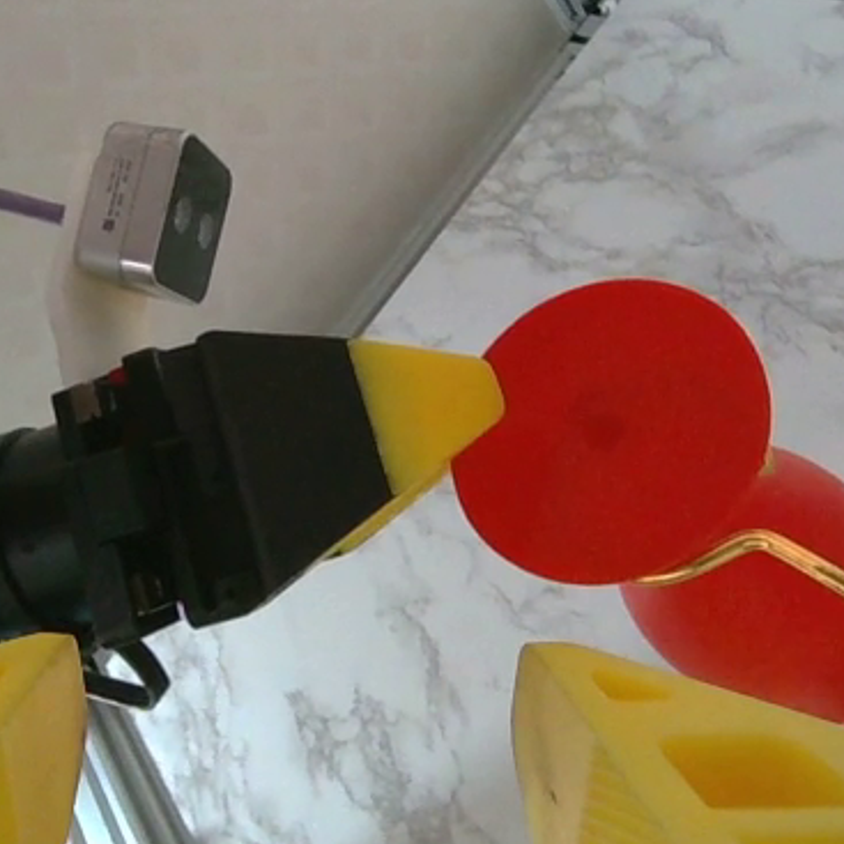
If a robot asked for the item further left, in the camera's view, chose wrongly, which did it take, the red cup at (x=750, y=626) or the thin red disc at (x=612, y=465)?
the red cup

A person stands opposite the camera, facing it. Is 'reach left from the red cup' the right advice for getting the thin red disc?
no

